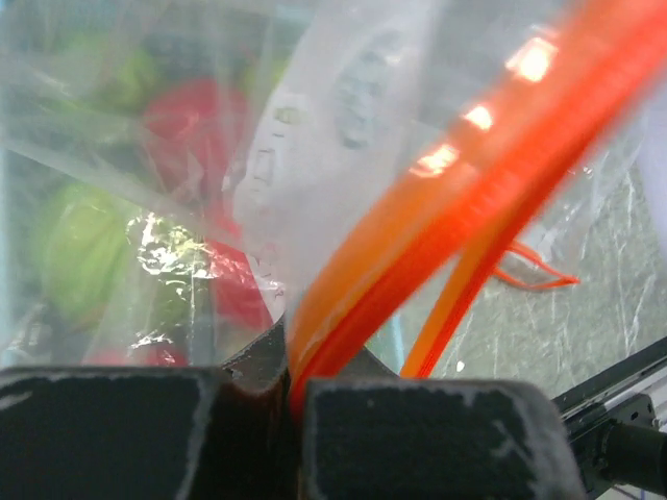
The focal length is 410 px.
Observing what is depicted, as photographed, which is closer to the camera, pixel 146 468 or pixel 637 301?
pixel 146 468

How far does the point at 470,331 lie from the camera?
0.402 meters

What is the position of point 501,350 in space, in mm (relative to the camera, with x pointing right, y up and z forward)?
(174, -100, 418)

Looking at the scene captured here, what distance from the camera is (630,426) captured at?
0.445 m

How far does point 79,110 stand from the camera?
268 millimetres

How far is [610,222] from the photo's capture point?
54.6 centimetres

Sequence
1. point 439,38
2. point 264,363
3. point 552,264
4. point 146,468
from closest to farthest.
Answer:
1. point 146,468
2. point 264,363
3. point 439,38
4. point 552,264

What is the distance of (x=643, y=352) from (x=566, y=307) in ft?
0.553

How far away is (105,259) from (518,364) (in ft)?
1.298

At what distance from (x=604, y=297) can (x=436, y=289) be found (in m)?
0.284

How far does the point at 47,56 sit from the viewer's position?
263mm

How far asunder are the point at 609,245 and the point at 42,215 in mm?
618

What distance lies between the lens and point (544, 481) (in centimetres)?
3.0

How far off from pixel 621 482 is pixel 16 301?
1.919ft

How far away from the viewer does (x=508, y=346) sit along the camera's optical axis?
0.423m

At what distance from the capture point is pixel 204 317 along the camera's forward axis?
0.288 metres

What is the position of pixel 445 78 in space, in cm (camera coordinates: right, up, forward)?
(10.2, 15.7, 36.6)

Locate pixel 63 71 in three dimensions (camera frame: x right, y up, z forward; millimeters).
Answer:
(-178, 120, 266)

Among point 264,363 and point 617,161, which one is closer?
point 264,363

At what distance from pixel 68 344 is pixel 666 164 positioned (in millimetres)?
782

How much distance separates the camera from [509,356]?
16.57 inches

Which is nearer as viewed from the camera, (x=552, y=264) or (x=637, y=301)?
(x=552, y=264)

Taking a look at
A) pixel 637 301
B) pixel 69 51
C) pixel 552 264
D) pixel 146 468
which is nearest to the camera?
pixel 146 468
